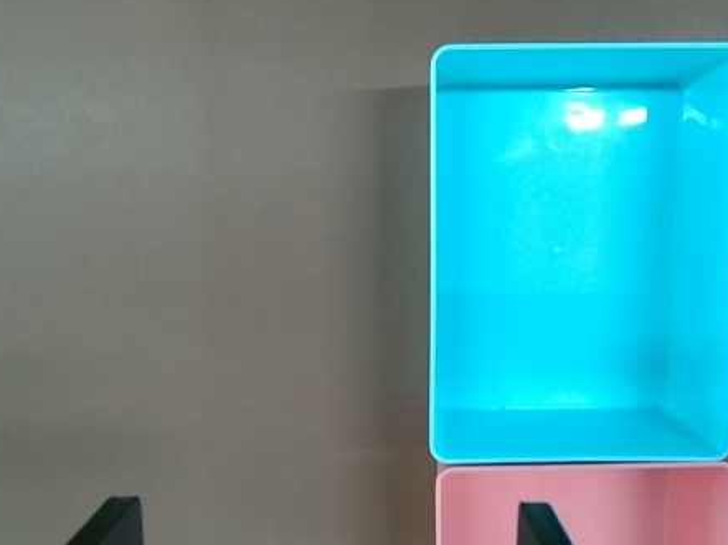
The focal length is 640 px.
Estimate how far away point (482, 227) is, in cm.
58.4
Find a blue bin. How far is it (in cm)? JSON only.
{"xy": [591, 164], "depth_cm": 57.6}
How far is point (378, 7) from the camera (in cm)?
56.4
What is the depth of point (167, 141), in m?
0.579
